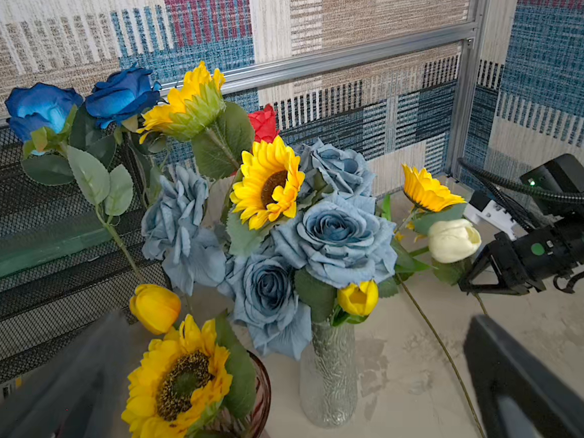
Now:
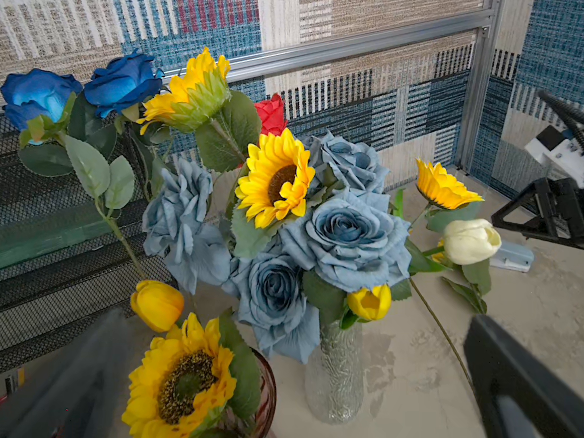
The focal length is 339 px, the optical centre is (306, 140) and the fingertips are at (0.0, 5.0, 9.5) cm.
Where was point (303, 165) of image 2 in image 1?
[294, 170]
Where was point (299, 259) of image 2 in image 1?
[291, 259]
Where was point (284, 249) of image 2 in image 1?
[277, 250]
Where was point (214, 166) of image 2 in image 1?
[209, 173]
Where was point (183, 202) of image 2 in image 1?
[181, 207]
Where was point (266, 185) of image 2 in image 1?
[259, 190]
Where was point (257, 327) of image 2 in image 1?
[252, 326]
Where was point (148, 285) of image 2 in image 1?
[147, 288]
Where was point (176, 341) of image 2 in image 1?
[173, 342]
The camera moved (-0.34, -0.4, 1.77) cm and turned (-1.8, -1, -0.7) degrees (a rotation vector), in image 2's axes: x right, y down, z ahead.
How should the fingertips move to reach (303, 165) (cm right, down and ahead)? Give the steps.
Same point in image 1: (294, 170)
Lens distortion: small
With the camera's turn undone = (294, 170) rotated by (1.8, 1, 0.7) degrees = (300, 159)
Disparity in y = 159 - 165 = -6 px, too small to triangulate
Depth ≈ 25.3 cm
Right of the camera = (x - centre x) · depth / focal length = (303 - 306) · 25.3 / 339 = -0.2 cm
Down from the camera = (y - centre y) · depth / focal length = (165 - 140) · 25.3 / 339 = 1.9 cm
Offset = (right, down, depth) - fingertips = (-0.2, 1.9, 25.3) - (0.0, 5.0, 9.5) = (-0.2, -3.1, 15.8) cm
Would the fingertips close on that exact spot? no
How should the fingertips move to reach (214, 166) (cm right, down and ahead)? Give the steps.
Same point in image 1: (209, 173)
Lens distortion: small
With the camera's turn undone = (209, 173) rotated by (1.8, 1, 0.7) degrees = (215, 161)
Disparity in y = 161 - 166 = -5 px, too small to triangulate
Depth ≈ 32.8 cm
Right of the camera ≈ -8.9 cm
Down from the camera ≈ 2.3 cm
Offset = (right, down, depth) - fingertips = (-8.9, 2.3, 32.8) - (0.0, 5.0, 9.5) = (-8.9, -2.7, 23.3) cm
Would the fingertips close on that exact spot? no
